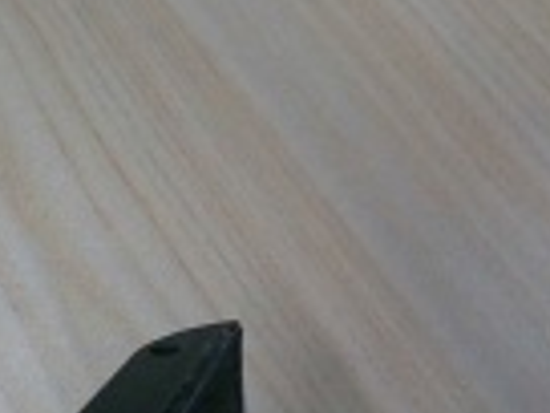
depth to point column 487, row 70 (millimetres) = 145
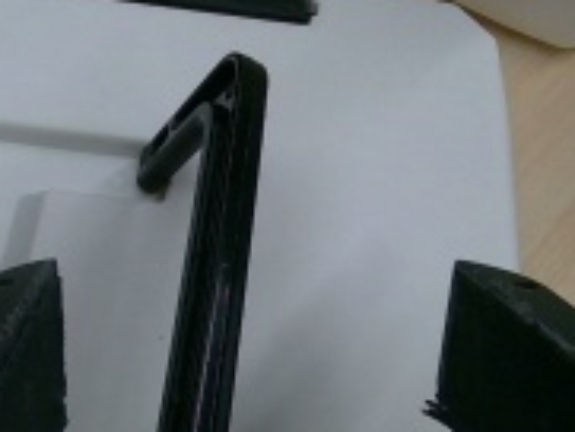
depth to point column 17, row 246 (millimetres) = 154
